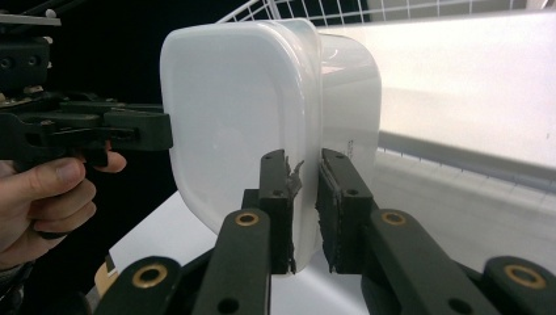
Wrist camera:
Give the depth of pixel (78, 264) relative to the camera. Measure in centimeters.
The camera is 117.4 cm from pixel (78, 264).
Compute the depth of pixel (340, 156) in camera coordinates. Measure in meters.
Depth: 0.099 m.
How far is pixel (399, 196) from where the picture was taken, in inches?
About 13.8 in from the camera.
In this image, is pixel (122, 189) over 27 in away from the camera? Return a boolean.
true
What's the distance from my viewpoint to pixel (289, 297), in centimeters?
That's 32.8 cm.
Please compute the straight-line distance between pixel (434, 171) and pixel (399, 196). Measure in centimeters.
The distance is about 5.6 cm.
